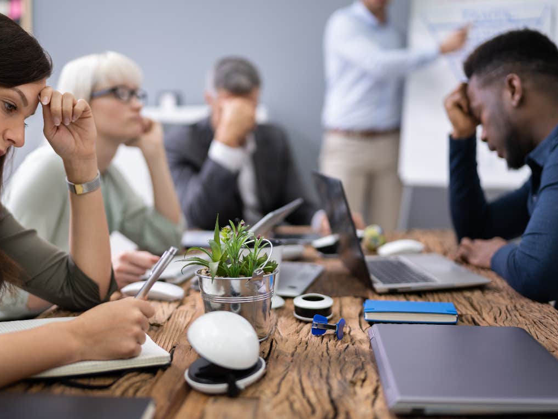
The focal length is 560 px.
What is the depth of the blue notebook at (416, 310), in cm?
89.3
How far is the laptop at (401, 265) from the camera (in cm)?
120.2
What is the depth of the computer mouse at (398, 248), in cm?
147.6
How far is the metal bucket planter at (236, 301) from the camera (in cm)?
77.2
